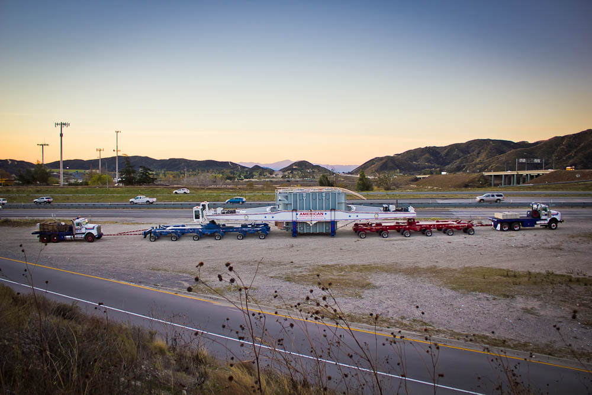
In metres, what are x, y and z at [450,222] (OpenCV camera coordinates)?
(11.72, 1.93, 25.48)

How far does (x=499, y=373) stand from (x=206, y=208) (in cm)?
2208

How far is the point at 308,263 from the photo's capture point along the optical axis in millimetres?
17703

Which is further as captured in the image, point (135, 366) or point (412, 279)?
point (412, 279)

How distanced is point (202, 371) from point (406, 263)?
13.6m

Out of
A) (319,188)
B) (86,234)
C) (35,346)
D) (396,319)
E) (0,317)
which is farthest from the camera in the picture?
(319,188)

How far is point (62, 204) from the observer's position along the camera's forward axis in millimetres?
47188

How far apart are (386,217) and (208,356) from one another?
2029 cm

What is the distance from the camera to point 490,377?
7594 mm

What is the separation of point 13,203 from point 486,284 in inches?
2537

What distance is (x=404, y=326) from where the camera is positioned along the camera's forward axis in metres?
10.1

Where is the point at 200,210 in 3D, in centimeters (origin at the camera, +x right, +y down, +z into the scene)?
(-729, 100, 2584)

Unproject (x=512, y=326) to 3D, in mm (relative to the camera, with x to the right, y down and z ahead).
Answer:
(6565, 3905, 10188)

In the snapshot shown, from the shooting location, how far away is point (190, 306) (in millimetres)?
11656

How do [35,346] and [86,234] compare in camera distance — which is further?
[86,234]

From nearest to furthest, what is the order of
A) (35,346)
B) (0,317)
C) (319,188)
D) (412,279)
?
(35,346)
(0,317)
(412,279)
(319,188)

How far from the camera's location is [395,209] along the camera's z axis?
26750mm

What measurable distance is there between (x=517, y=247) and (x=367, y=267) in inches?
424

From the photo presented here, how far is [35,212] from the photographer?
140 ft

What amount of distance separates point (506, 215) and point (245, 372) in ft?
86.5

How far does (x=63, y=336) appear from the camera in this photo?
5.89 metres

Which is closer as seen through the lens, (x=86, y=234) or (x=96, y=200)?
(x=86, y=234)

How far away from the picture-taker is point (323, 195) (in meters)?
25.4
